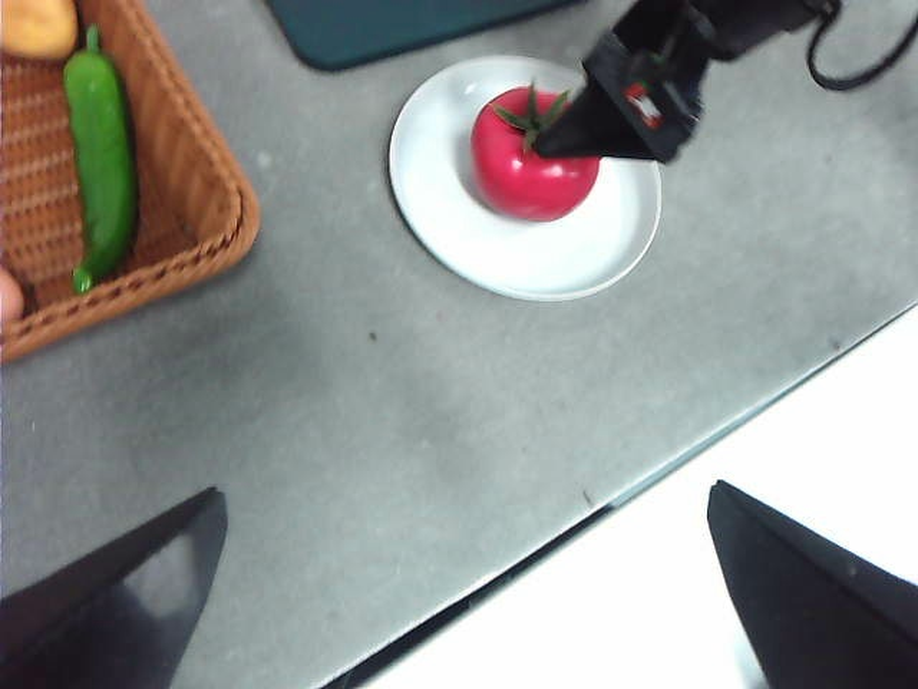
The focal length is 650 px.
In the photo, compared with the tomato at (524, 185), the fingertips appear lower.
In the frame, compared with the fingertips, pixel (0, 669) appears lower.
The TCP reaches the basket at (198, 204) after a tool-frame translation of 14.9 cm left, 1.8 cm up and 25.5 cm forward.
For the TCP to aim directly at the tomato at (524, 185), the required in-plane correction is 3.2 cm right and 2.3 cm up.
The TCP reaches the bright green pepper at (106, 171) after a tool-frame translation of 19.7 cm left, 3.5 cm up and 25.9 cm forward.
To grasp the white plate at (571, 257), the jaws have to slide right.
